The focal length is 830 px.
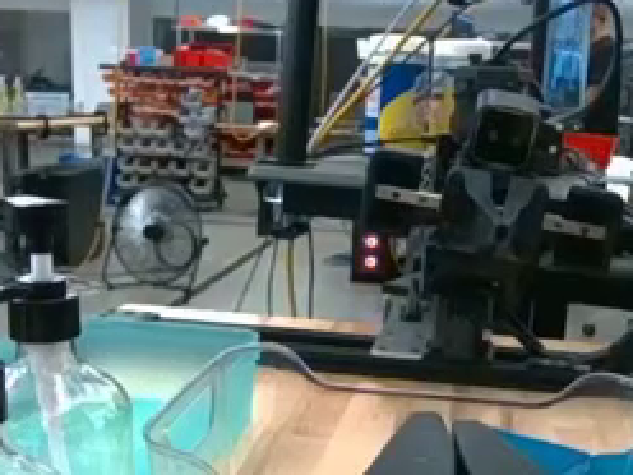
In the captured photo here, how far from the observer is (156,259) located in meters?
4.06

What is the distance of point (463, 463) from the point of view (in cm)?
8.8

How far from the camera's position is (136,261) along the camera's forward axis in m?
4.09

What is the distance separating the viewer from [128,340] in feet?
2.11
